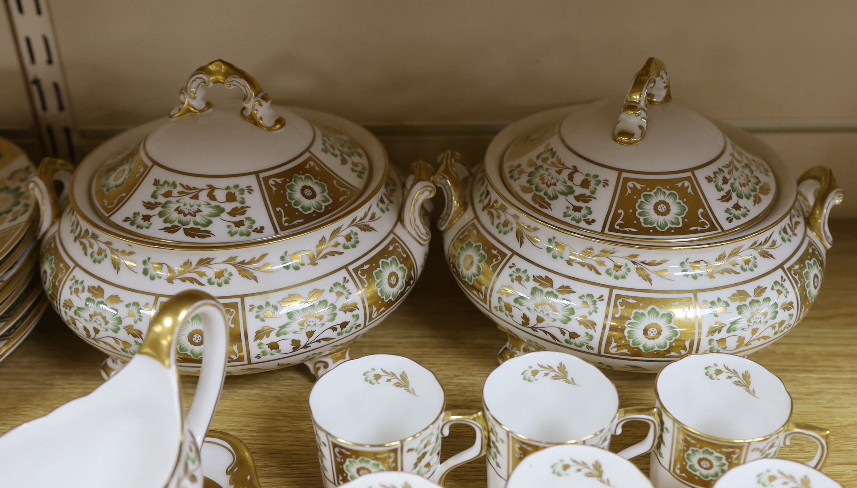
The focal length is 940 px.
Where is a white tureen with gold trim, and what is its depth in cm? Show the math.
Location: (637, 233)
Edges: (441, 220), (829, 243)
Apparent size = sqrt((829 - 441)**2 + (243 - 220)**2) = 389 px
Physical size ~ 24.0 cm
Distance from the camera = focal length * physical size / apparent size = 940 * 24.0 / 389 = 58.0 cm
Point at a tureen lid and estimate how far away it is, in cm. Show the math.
Location: (231, 171)
Edges: (92, 181), (383, 160)
Apparent size = sqrt((383 - 92)**2 + (181 - 160)**2) = 292 px
Physical size ~ 18.4 cm
Distance from the camera = focal length * physical size / apparent size = 940 * 18.4 / 292 = 59.2 cm
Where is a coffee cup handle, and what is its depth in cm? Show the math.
Location: (469, 451)
Edges: (441, 485), (474, 410)
Apparent size = sqrt((474 - 441)**2 + (485 - 410)**2) = 82 px
Physical size ~ 4.7 cm
Distance from the camera = focal length * physical size / apparent size = 940 * 4.7 / 82 = 53.9 cm
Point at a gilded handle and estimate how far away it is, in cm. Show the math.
Location: (211, 355)
Edges: (182, 291), (200, 448)
Apparent size = sqrt((200 - 182)**2 + (448 - 291)**2) = 158 px
Physical size ~ 7.4 cm
Distance from the camera = focal length * physical size / apparent size = 940 * 7.4 / 158 = 44.0 cm
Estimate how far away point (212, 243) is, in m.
0.561
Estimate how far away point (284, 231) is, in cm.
57.6
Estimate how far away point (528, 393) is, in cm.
57.5
